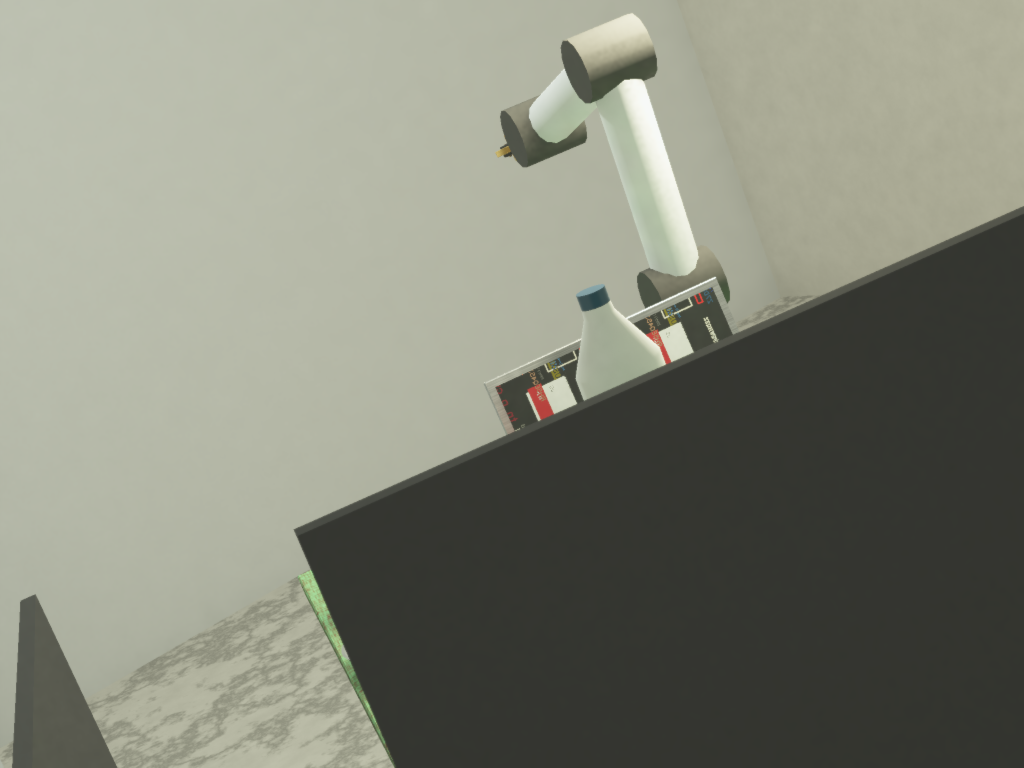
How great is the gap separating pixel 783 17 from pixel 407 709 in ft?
14.02

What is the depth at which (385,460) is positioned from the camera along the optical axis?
5.08m

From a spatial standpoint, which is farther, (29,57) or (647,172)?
(29,57)

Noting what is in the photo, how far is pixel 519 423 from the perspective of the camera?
2105mm

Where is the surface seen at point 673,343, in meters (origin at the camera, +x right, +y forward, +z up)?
(0.189, 2.155, 0.047)

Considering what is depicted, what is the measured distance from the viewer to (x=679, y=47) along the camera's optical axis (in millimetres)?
5624

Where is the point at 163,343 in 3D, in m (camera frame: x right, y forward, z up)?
(-0.895, 4.730, 0.104)

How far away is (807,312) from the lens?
52.31 inches

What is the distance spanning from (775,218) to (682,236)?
11.559ft

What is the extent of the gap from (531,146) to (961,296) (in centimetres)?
109.6

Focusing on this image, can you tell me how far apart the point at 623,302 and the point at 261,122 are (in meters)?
1.27

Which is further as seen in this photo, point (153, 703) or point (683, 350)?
point (153, 703)

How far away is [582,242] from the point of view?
5.43 m

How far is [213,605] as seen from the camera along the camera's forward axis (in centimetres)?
481.0

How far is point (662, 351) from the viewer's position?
2151 mm

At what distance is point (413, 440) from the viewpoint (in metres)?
5.13

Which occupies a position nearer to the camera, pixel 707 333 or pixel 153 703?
pixel 707 333

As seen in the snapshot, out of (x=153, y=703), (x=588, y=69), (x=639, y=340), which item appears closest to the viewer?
(x=639, y=340)

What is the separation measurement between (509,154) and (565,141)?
22.8cm

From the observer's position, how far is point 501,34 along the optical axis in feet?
17.32

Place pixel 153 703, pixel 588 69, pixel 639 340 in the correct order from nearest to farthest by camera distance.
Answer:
1. pixel 639 340
2. pixel 588 69
3. pixel 153 703

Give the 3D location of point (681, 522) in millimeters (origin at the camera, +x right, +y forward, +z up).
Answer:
(122, 1330, -100)

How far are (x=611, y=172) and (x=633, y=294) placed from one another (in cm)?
37.1
